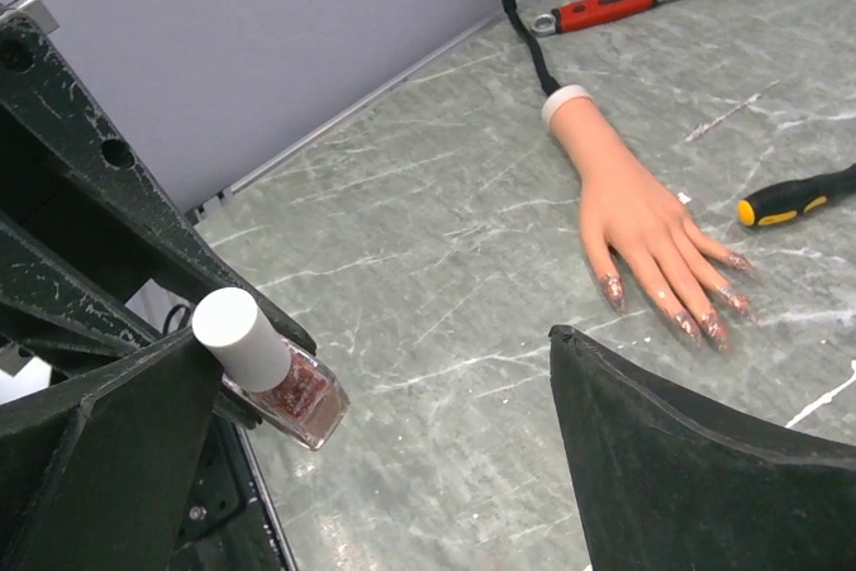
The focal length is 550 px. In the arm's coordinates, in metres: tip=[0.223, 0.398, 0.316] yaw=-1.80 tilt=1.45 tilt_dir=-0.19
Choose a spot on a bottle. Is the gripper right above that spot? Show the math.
Bottle: at (281, 380)
Spot straight below the gripper: (530, 510)
Gap right in the picture ≈ -0.030 m
Gap up in the picture ≈ -0.010 m (measured in the arm's xy plane; from this camera angle, the point appears above the landing spot)
Picture right, in the arm's axes = (cos(yaw), sin(yaw)) = (cos(-1.80), sin(-1.80)) = (-0.227, -0.974)
Picture up, in the arm's axes = (-sin(yaw), cos(yaw)) = (0.974, -0.227)
Move = gap right × picture right + gap up × picture up = -0.030 × (-0.227, -0.974) + (-0.010) × (0.974, -0.227) = (-0.003, 0.031) m
New position = tip + move = (0.223, 0.398) + (-0.003, 0.031) = (0.220, 0.429) m
Distance to move = √((-0.003)² + 0.031²) = 0.031 m
Lined up (within 0.02 m)? 0.031 ≥ 0.02, so no
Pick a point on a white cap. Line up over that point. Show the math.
White cap: at (236, 333)
Spot straight below the gripper: (530, 510)
Gap right in the picture ≈ -0.025 m
Gap up in the picture ≈ -0.010 m (measured in the arm's xy plane; from this camera angle, the point appears above the landing spot)
Picture right, in the arm's axes = (cos(yaw), sin(yaw)) = (cos(-1.80), sin(-1.80)) = (-0.227, -0.974)
Picture up, in the arm's axes = (-sin(yaw), cos(yaw)) = (0.974, -0.227)
Move = gap right × picture right + gap up × picture up = -0.025 × (-0.227, -0.974) + (-0.010) × (0.974, -0.227) = (-0.004, 0.027) m
New position = tip + move = (0.223, 0.398) + (-0.004, 0.027) = (0.219, 0.425) m
Distance to move = √((-0.004)² + 0.027²) = 0.027 m
Already lined up (within 0.02 m)? 0.027 ≥ 0.02, so no
